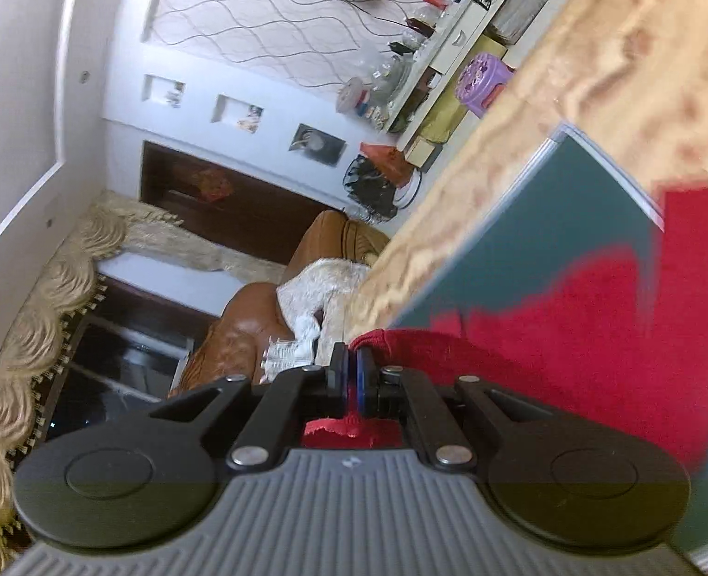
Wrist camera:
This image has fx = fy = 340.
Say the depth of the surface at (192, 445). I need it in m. Roughly 0.06 m.
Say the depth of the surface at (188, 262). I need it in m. Roughly 2.87 m.
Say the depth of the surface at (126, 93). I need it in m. Roughly 1.96 m.
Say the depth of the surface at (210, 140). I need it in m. Roughly 2.32 m.
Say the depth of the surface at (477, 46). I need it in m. Roughly 1.41 m.
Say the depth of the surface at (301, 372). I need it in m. Roughly 0.09 m.
